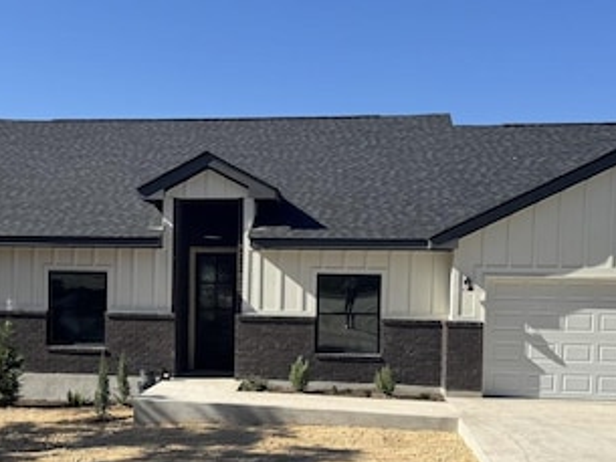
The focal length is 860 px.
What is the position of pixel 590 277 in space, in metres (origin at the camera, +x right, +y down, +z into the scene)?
(4.85, 0.84, 15.60)

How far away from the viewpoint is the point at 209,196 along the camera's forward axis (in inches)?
660

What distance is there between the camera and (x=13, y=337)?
54.6ft

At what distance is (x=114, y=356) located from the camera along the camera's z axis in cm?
1674

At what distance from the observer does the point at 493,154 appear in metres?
20.1

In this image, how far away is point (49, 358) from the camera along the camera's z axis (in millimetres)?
16888

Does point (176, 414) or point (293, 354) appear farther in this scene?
point (293, 354)

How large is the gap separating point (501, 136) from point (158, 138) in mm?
8112

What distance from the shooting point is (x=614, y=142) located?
20.4 meters

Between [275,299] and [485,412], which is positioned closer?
[485,412]

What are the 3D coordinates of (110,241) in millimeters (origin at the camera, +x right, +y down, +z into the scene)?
(-3870, 186, 16605)

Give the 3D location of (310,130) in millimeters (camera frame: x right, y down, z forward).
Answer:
(7, -2427, 21489)

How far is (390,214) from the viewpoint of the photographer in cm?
1731

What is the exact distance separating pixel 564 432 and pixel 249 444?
14.4 ft

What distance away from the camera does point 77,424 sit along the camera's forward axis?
45.1ft

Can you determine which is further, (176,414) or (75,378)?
(75,378)

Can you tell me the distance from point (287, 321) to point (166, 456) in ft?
19.7

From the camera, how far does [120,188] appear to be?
18626mm

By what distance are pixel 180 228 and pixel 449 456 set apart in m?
7.93

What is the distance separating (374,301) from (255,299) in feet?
7.51

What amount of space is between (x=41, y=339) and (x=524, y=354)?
9.30 m
